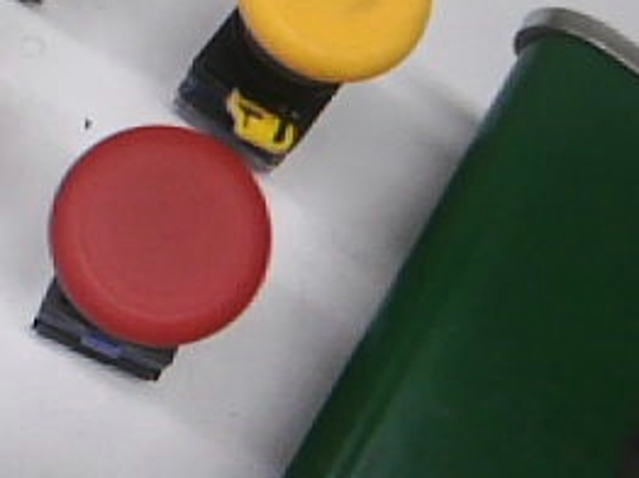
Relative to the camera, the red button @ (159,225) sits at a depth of 8.1 in.
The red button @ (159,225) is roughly 1.5 in across.
